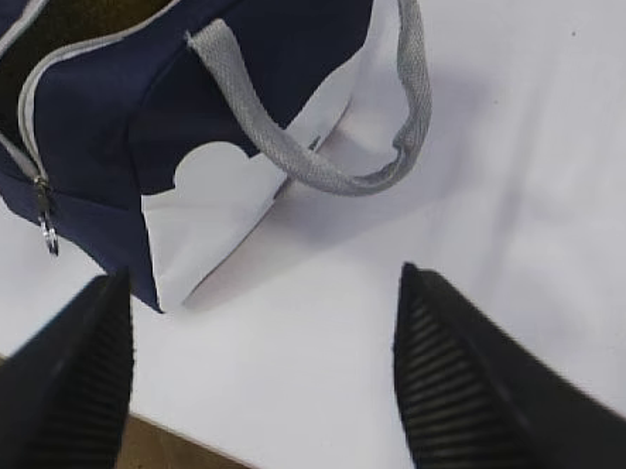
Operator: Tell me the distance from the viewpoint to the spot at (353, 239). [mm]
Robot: 484
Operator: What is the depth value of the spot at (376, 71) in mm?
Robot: 552
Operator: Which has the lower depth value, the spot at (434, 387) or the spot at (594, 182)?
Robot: spot at (434, 387)
